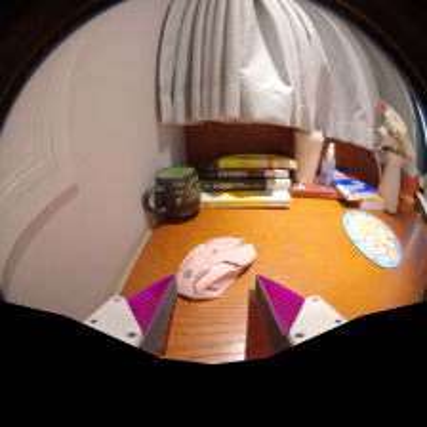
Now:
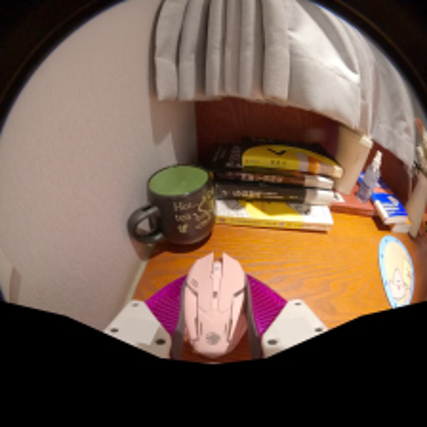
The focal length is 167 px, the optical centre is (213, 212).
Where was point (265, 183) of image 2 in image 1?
[236, 178]
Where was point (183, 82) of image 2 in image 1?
[177, 112]
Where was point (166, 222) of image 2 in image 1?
[168, 196]
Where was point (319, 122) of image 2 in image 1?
[280, 132]
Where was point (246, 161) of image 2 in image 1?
[222, 164]
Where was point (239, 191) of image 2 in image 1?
[217, 184]
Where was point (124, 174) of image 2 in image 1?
[143, 166]
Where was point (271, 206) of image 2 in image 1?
[241, 193]
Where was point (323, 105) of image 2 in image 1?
[261, 117]
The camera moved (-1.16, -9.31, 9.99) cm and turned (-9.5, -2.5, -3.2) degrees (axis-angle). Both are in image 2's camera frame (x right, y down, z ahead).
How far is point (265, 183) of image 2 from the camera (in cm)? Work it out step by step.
Match in image 1: (236, 178)
Lens distortion: small
Corrected for the turn = (236, 178) rotated by (9.5, 2.5, 3.2) degrees = (248, 149)
Parallax in y = 149 - 183 = -34 px
Pixels from centre = 149 - 212 = -63 px
Depth = (focal length * move down - pixels from centre * move ahead) / parallax = (167 * (-9.31) - (-63) * 9.99) / (-34) = (-1554.77 - (-629.37)) / (-34) = -925.4 / (-34) = 27.2 cm
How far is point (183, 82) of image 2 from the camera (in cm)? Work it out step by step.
Match in image 1: (177, 112)
Lens distortion: too large to triangulate
Depth by eye ~ 19.4 cm
